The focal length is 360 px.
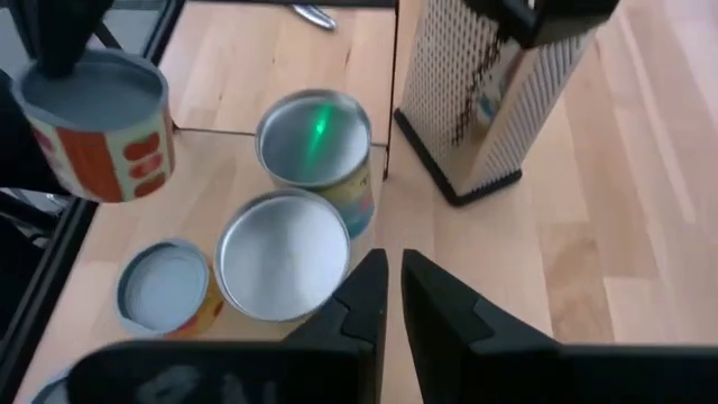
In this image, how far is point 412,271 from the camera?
0.085m

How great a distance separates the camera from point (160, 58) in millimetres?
443

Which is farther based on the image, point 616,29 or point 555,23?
point 616,29

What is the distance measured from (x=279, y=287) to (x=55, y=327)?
270mm

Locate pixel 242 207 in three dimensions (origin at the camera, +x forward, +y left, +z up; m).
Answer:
(0.190, 0.061, -0.003)

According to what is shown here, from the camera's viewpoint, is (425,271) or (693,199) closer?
(425,271)

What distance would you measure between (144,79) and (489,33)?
197 millimetres

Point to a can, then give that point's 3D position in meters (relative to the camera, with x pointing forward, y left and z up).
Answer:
(95,124), at (0.167, 0.122, 0.036)

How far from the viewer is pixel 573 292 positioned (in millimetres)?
303

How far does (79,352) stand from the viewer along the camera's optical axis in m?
0.301

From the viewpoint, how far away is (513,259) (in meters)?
0.317

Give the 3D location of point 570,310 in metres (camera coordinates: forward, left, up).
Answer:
(0.297, -0.174, -0.090)

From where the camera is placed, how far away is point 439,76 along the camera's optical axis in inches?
11.35

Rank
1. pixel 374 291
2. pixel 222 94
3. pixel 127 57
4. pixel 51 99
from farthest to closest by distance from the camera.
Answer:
pixel 222 94 → pixel 127 57 → pixel 51 99 → pixel 374 291

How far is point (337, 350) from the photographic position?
3.4cm

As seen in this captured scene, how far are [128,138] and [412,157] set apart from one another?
254mm

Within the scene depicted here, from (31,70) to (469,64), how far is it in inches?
9.58

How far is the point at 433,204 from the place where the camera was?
1.127 ft
